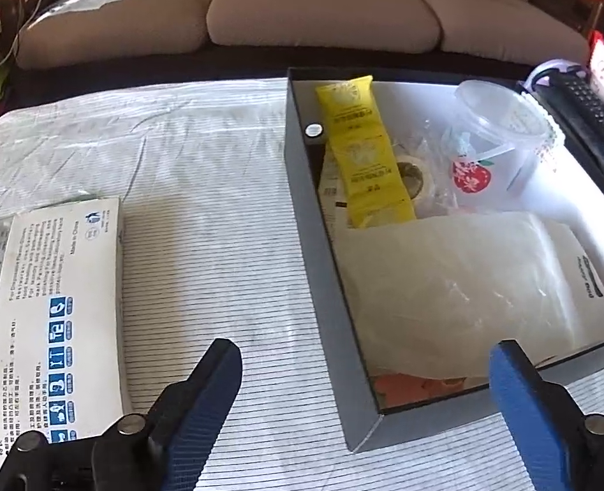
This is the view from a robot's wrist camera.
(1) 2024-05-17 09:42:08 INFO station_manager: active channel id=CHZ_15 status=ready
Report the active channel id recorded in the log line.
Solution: The active channel id is CHZ_15.
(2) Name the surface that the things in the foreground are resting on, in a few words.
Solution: A table with a striped white cover
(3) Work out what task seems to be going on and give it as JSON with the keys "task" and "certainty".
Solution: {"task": "picking up or sorting items in an open box", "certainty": "low"}
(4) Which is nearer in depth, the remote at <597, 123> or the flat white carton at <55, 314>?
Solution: The flat white carton
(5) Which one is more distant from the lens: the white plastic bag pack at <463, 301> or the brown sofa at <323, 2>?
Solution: The brown sofa
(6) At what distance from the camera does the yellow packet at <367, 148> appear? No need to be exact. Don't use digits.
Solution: Thirty-eight centimetres
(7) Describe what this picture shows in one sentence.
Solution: A gripper with two dark-and-blue fingers is over a covered table holding an open grey box of yellow packets, a clear plastic cup and other items, with a white printed box on the left and a brown sofa behind.
